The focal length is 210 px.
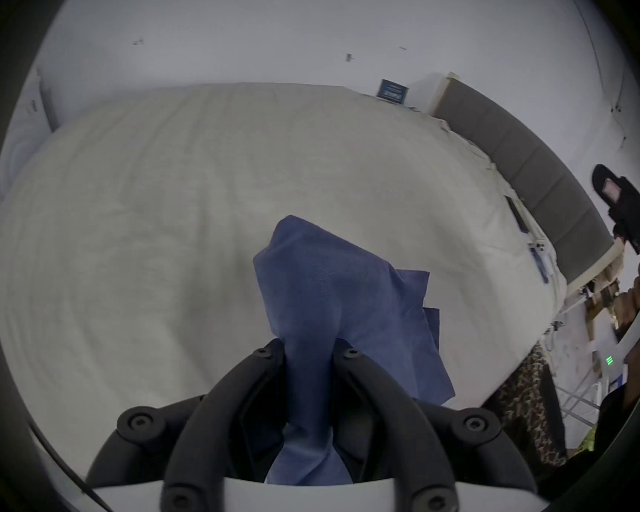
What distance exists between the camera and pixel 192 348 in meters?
0.175

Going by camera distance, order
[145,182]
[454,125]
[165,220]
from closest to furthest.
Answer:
[165,220]
[145,182]
[454,125]

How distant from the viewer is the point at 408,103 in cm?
96.8

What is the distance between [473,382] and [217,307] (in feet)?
1.208

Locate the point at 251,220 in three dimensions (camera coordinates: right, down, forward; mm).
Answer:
(-92, -48, 270)

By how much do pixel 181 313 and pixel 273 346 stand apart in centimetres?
15.1

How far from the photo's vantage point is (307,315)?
4.39 inches

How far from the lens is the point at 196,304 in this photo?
0.650 ft

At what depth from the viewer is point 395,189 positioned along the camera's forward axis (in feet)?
1.288

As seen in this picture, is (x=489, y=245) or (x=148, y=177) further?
(x=489, y=245)

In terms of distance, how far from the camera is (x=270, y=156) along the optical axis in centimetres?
35.1

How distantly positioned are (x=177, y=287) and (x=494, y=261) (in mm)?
591

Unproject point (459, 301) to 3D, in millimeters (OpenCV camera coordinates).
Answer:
(228, 75, 293)

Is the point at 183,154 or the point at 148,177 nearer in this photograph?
the point at 148,177

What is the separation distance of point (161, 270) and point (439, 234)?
449 mm

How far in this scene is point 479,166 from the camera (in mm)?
656

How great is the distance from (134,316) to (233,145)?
1.108 ft

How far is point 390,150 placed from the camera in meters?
0.490

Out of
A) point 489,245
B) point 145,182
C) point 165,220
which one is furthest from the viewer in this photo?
point 489,245

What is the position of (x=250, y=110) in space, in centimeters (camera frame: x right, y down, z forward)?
(-18.3, -39.0, 45.4)

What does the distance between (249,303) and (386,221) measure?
0.814ft

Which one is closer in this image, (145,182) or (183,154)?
(145,182)

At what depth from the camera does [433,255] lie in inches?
12.90
